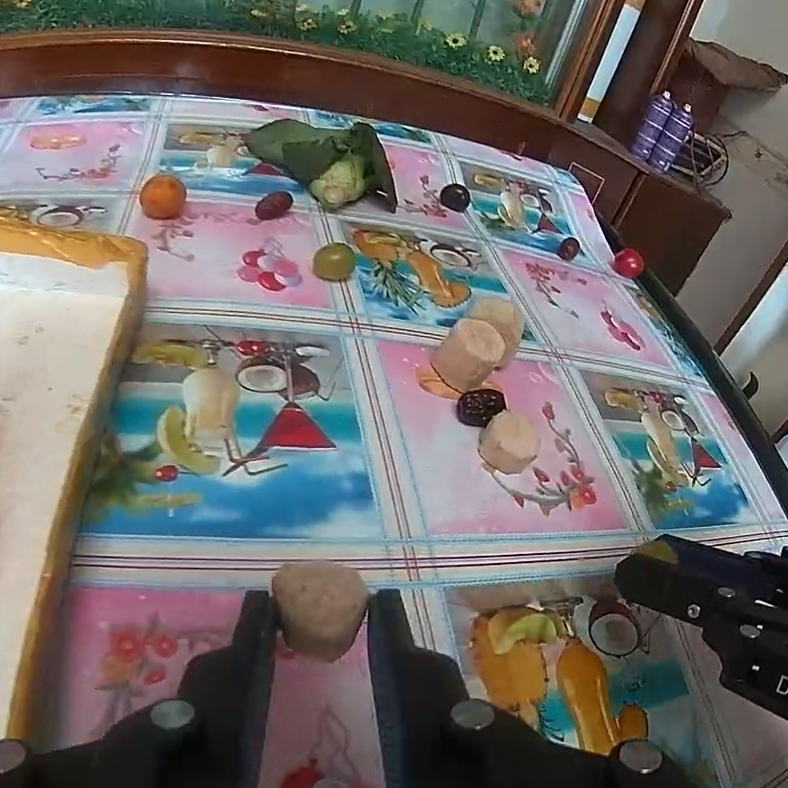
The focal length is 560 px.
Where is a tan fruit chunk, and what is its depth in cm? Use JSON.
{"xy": [318, 610], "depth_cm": 11.7}
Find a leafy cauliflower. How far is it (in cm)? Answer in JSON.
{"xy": [342, 165], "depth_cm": 38.4}
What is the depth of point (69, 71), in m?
0.904
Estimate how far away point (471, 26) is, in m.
1.021
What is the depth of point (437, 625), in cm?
20.8
